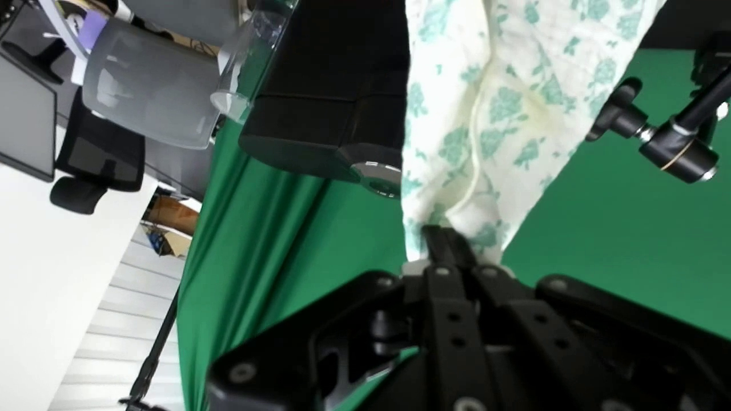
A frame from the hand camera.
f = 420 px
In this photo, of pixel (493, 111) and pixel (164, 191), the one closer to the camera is pixel (493, 111).
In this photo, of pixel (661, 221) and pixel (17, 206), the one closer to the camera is pixel (661, 221).
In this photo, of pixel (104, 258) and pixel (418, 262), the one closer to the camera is pixel (418, 262).
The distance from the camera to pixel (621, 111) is 16.5 inches.
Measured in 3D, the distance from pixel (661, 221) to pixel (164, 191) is 104.0 inches.
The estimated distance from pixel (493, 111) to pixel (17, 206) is 107.4 inches.
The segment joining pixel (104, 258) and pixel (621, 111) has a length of 110.3 inches.
